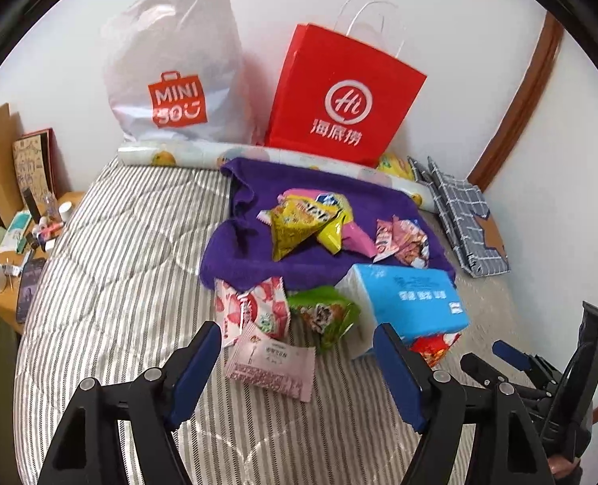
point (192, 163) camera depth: 35.1 cm
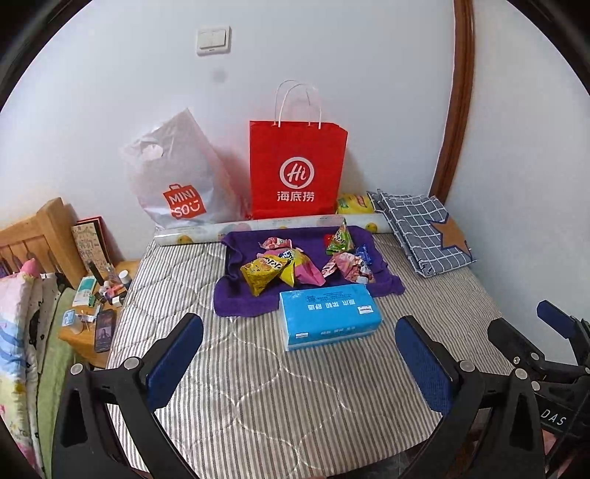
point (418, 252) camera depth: 51.0 cm
